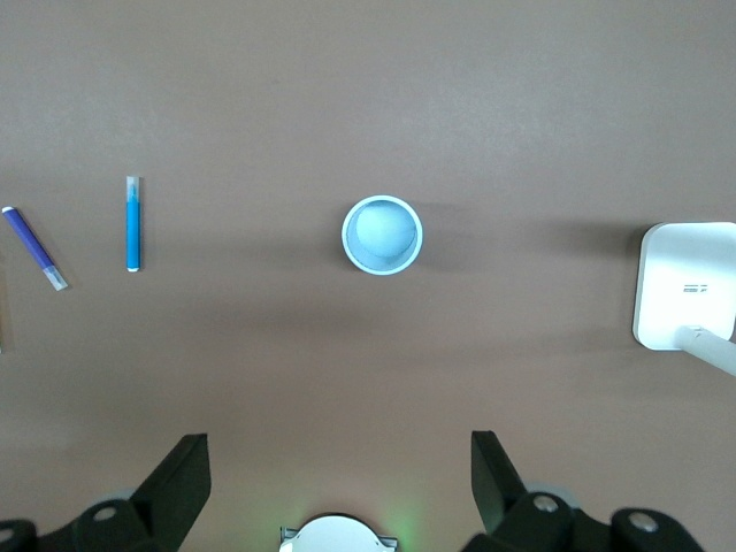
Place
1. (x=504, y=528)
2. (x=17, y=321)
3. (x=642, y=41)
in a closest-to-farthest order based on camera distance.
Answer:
(x=504, y=528)
(x=642, y=41)
(x=17, y=321)

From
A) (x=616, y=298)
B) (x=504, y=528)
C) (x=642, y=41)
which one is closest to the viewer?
(x=504, y=528)

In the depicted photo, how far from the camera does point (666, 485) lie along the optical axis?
645 mm

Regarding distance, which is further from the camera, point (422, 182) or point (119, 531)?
point (422, 182)

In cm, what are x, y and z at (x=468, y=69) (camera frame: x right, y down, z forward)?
(12.0, -25.5, 54.1)

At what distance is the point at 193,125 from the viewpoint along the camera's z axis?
22.84 inches

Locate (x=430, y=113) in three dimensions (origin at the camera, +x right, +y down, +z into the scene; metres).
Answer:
(0.075, -0.206, 0.556)

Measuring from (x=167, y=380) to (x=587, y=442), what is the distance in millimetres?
625

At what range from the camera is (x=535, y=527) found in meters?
0.096

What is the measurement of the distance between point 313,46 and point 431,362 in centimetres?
44.3

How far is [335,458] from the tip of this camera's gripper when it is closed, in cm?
55.7

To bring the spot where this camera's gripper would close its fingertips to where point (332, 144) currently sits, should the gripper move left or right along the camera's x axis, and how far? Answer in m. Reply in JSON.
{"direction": "left", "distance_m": 0.038}

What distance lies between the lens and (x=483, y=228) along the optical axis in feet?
1.910

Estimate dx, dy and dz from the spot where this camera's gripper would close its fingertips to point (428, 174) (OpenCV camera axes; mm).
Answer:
(85, -193, 408)

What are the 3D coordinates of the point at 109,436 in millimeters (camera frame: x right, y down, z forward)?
(-412, 251, 697)

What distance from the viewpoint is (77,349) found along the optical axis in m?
0.666

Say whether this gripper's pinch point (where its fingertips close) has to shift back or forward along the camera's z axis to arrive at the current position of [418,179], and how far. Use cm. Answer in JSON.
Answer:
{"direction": "forward", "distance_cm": 41.1}

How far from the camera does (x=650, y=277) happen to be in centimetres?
56.6

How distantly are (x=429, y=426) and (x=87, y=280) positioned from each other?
1.773 ft

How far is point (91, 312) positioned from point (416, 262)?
48.1 cm

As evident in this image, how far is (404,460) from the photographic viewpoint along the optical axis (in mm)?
668

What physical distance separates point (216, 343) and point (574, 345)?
50.5 centimetres

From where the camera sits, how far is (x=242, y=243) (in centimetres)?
61.1

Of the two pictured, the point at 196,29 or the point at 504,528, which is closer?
the point at 504,528

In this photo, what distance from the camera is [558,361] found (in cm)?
61.6

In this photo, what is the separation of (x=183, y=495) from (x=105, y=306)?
0.618 metres
